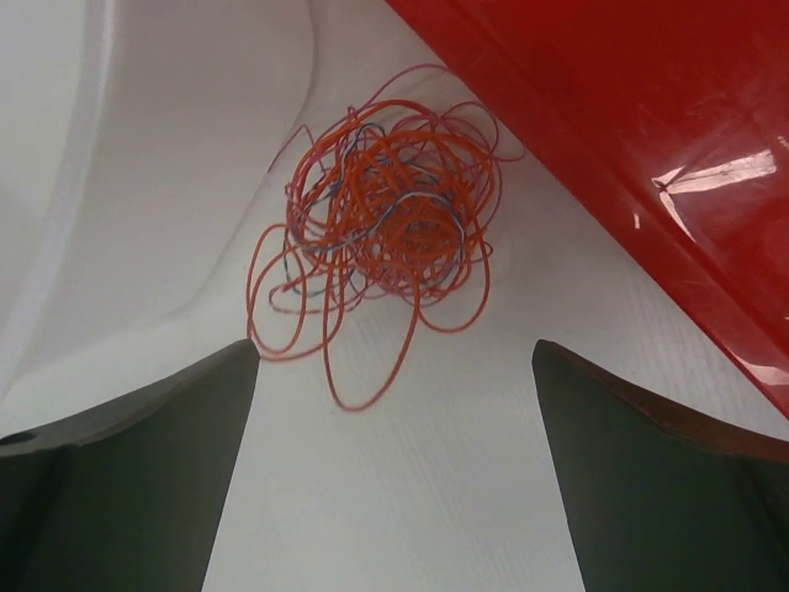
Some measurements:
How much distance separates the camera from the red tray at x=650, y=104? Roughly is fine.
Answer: roughly 219 mm
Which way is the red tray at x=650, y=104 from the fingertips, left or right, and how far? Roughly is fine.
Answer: right by 115 mm
